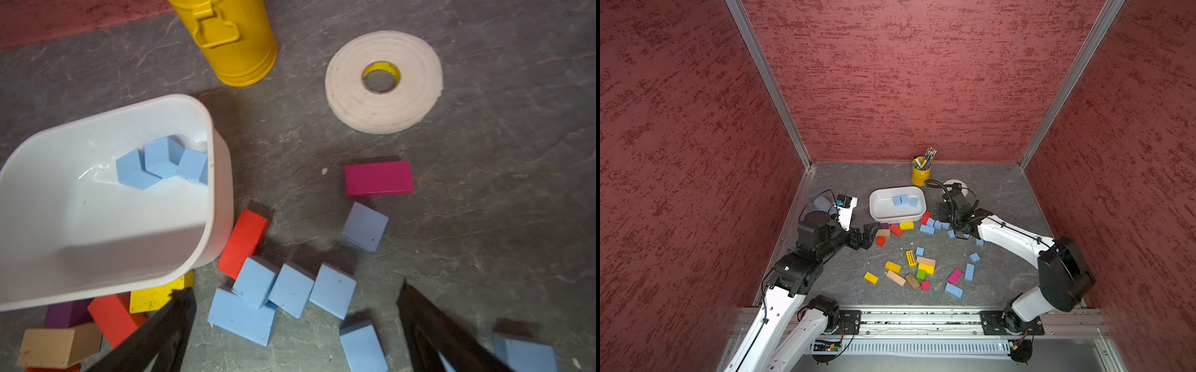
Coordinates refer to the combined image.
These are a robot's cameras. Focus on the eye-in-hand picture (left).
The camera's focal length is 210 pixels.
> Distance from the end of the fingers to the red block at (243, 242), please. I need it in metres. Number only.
0.122
